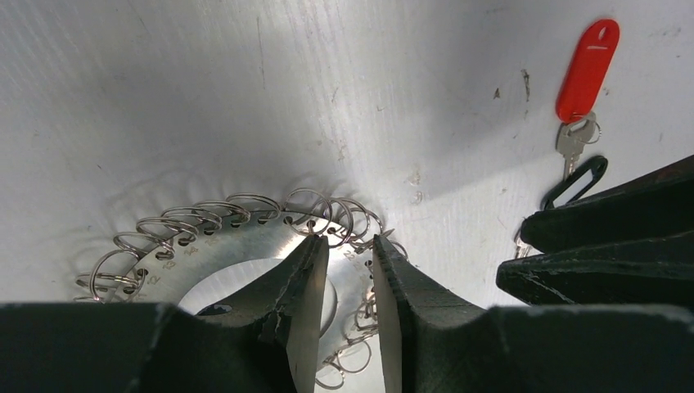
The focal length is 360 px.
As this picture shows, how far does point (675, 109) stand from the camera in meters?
0.183

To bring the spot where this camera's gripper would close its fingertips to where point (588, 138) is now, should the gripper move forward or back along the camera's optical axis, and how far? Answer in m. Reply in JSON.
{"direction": "forward", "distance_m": 0.025}

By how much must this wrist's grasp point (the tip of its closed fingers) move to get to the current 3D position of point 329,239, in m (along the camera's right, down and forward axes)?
(-0.009, -0.001, 0.010)

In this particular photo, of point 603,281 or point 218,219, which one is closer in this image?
point 603,281

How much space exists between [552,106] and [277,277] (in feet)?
0.457

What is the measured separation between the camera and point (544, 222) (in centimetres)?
13.2

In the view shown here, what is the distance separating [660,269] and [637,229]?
2.5 cm

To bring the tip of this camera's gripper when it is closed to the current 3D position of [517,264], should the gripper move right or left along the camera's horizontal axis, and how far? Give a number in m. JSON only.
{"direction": "right", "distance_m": 0.059}

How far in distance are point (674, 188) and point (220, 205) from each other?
142 mm

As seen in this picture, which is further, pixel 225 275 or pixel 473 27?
pixel 225 275

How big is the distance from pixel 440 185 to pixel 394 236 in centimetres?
3.2

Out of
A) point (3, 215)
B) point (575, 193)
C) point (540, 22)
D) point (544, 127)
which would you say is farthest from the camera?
point (575, 193)

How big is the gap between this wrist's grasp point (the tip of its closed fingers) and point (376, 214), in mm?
20

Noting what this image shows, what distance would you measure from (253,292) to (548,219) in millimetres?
107

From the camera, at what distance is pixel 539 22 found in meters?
0.132

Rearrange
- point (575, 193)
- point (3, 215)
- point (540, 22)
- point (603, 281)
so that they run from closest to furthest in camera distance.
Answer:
point (603, 281) < point (3, 215) < point (540, 22) < point (575, 193)

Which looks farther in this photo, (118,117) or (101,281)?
(101,281)

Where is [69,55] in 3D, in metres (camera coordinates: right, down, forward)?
(-0.077, -0.039, 0.095)

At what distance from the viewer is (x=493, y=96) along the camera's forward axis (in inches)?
5.65

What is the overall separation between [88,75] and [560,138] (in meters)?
0.188

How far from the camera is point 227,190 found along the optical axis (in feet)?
0.428

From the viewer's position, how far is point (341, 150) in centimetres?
13.5

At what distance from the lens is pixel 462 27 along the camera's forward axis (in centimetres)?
12.4

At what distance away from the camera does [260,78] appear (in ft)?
0.370

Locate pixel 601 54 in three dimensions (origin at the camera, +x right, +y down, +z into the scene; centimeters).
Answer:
(10.6, -6.2, 14.9)

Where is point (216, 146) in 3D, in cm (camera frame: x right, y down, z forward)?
(-4.6, -1.8, 12.0)

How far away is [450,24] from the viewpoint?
122 millimetres
